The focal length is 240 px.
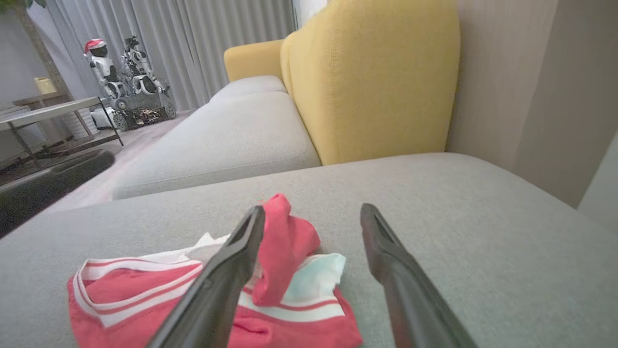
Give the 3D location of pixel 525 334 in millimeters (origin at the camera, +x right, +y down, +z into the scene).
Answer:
(162, 106, 170)

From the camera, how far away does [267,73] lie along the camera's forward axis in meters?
2.597

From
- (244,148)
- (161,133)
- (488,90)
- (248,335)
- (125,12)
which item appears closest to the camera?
(248,335)

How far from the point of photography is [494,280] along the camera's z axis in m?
0.210

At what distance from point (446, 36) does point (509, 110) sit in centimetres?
19.0

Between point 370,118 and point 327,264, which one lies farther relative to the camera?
point 370,118

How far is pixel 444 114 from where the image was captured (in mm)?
546

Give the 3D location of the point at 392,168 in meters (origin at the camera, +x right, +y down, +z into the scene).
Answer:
(0.147, -0.043, 0.418)

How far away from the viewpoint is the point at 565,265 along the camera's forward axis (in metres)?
0.213

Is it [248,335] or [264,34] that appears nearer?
[248,335]

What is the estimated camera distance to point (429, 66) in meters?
0.483

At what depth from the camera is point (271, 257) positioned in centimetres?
16.2

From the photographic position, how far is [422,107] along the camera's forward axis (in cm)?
52.3

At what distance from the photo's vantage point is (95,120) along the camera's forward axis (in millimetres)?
2884

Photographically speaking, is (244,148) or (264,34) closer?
(244,148)

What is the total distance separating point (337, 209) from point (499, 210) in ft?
0.655

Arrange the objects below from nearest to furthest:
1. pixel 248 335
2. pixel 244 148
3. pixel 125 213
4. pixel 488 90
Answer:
1. pixel 248 335
2. pixel 125 213
3. pixel 488 90
4. pixel 244 148

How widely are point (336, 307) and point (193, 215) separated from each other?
252mm

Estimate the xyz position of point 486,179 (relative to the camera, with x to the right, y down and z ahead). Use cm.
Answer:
(27.4, -2.2, 36.2)

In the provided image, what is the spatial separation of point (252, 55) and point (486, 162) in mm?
2696

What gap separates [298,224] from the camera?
21.7 cm

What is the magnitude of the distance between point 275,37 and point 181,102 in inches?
64.59

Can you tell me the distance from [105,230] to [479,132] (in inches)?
28.03
